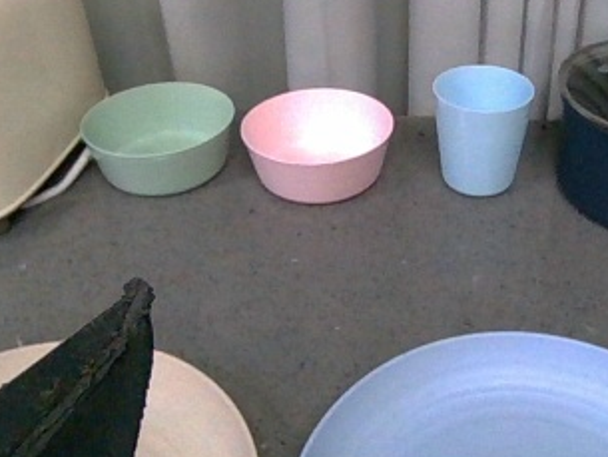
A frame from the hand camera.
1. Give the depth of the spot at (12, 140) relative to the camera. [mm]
592 mm
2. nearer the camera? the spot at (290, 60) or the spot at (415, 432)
the spot at (415, 432)
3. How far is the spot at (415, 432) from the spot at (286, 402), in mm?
78 mm
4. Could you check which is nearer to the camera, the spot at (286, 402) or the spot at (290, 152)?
the spot at (286, 402)
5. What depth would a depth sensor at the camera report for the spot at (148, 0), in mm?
714 mm
